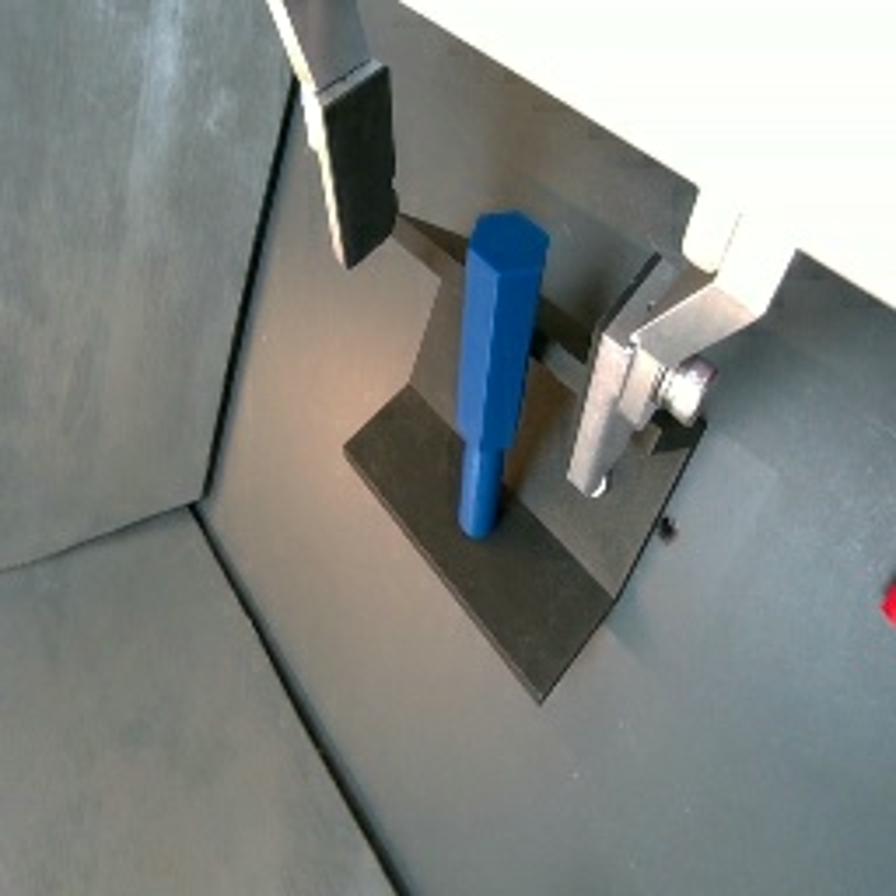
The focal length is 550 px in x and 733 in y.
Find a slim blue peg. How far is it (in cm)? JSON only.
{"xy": [509, 253], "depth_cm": 14.1}
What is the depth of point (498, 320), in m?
0.147
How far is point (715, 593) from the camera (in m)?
0.185
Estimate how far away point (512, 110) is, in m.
0.228
